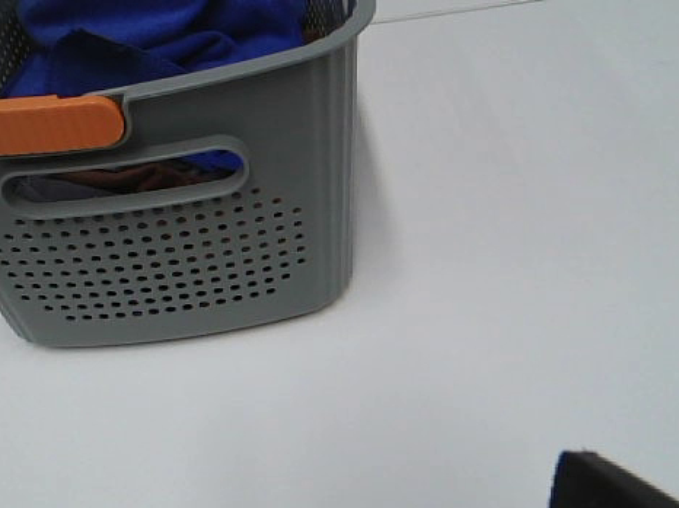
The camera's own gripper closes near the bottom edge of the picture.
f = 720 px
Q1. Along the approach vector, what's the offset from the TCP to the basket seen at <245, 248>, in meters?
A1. Around 0.289 m forward.

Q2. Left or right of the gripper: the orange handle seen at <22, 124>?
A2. Should be left.

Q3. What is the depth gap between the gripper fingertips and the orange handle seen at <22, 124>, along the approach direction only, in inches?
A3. I'd say 8.7 in.

